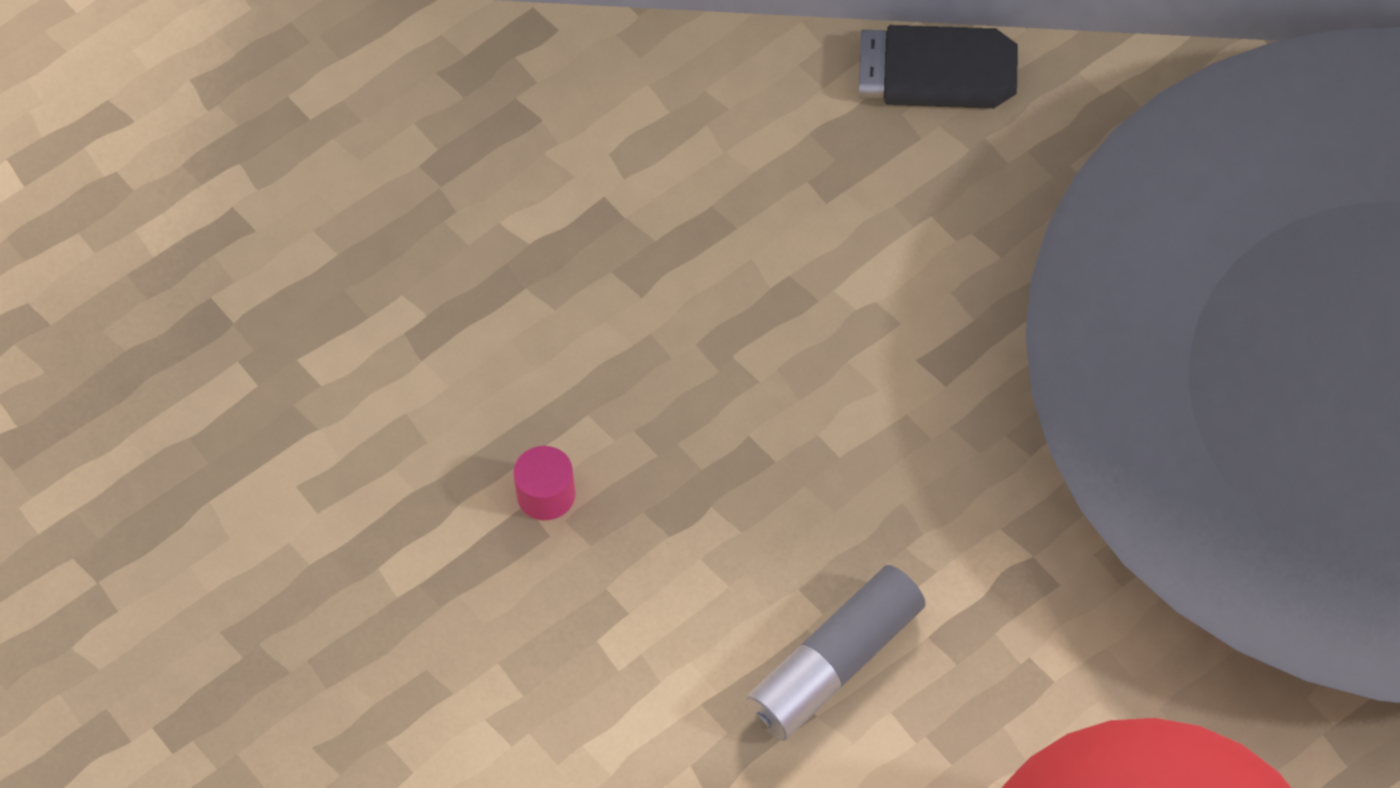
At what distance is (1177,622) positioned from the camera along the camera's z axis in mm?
804

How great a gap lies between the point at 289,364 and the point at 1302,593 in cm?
26.6

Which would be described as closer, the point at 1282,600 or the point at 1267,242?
the point at 1282,600

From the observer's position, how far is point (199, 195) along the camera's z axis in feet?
2.874

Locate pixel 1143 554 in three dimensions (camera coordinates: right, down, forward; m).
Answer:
(0.108, 0.039, 0.790)

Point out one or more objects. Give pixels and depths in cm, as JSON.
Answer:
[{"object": "cap", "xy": [544, 483], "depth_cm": 81.4}]

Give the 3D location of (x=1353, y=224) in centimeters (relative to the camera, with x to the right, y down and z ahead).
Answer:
(17.3, -4.5, 85.8)

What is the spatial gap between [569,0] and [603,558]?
175mm

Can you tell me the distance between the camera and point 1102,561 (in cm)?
81.3

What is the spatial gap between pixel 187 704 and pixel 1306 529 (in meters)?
0.281

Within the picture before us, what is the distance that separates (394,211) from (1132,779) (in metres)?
0.278

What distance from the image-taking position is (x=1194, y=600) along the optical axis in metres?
0.783

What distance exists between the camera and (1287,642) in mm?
779

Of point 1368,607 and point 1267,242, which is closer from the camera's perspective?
point 1368,607

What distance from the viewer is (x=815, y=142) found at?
2.888ft

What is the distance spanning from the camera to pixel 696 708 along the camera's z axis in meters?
0.795

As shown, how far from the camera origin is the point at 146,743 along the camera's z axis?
31.26 inches

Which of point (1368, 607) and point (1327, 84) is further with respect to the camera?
point (1327, 84)
